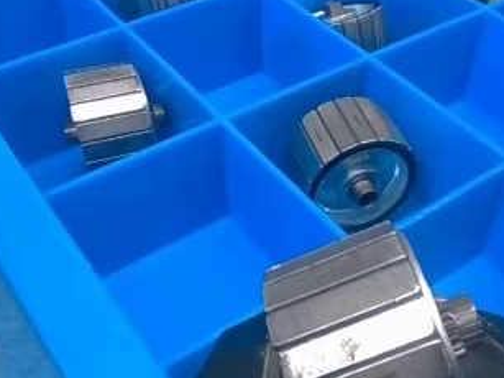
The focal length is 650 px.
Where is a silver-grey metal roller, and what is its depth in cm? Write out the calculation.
Position in the image: (357, 161)
Edge pixels: (307, 114), (398, 204)
Size in the image = √((398 − 307)² + (204 − 114)²) = 128 px
Actual size ≈ 3.6 cm
Depth = focal length × actual size / size in the image = 650 × 3.6 / 128 = 18.3 cm
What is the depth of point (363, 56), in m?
0.185
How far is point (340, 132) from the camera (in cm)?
16.7
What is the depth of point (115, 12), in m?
0.224
